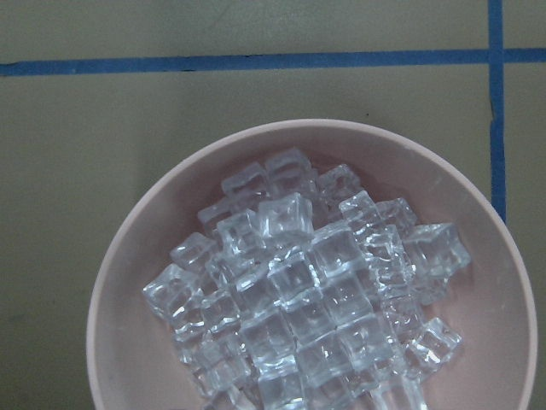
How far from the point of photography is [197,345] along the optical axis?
22.9cm

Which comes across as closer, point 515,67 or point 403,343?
point 403,343

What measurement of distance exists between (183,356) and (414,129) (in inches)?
8.24

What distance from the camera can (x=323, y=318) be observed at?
0.215m

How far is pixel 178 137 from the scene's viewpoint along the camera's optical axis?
27.0 centimetres

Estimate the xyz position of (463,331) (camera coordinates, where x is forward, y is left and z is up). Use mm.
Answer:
(218, -105, -71)

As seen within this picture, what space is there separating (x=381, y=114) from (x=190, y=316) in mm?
181

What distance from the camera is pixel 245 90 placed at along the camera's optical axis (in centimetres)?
27.0

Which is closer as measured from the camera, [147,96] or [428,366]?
[428,366]

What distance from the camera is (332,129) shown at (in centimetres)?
17.7

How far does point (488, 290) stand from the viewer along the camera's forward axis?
0.197 meters

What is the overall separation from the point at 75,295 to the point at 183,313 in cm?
9.9

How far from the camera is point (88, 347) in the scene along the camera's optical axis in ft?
0.572

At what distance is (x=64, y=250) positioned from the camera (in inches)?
10.70

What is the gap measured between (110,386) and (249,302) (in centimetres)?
7.7

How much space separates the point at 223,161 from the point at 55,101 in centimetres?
15.6

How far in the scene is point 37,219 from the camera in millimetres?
271

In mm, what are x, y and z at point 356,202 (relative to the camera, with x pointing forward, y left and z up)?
(218, -45, 1)

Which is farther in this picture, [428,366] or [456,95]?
[456,95]

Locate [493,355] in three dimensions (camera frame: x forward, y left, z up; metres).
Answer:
(0.198, -0.111, -0.077)

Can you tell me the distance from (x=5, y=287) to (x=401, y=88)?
306 mm
